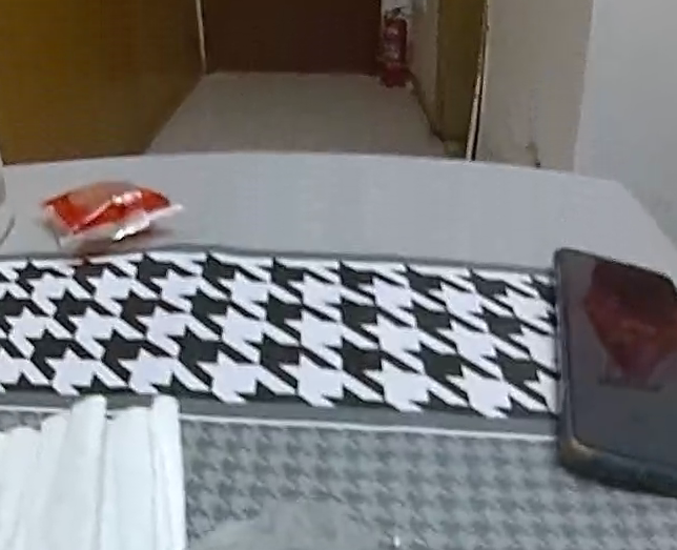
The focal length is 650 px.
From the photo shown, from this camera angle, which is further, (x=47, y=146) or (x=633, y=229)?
(x=47, y=146)

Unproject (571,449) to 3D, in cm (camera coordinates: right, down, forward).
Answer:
(9.1, 6.1, 23.0)

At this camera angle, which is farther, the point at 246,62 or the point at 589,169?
the point at 246,62

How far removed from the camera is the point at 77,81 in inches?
73.55

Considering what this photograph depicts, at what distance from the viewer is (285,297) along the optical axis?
0.322 metres

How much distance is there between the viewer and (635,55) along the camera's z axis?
3.712ft

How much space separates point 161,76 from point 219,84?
2.547 feet

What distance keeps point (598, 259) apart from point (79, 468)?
0.967ft

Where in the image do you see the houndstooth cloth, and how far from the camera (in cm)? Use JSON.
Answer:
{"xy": [402, 339], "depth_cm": 29.7}

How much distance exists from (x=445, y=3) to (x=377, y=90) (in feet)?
3.286

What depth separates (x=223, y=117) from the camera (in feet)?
9.939

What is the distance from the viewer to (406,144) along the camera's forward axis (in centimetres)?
276.5

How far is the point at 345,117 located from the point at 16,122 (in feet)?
6.020

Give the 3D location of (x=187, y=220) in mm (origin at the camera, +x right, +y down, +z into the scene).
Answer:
(-91, -35, 389)

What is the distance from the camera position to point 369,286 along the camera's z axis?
0.334m

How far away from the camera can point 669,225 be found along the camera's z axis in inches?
51.61

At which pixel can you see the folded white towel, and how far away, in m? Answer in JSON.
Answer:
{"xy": [2, 549], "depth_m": 0.177}

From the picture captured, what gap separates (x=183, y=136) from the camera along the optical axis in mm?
2787
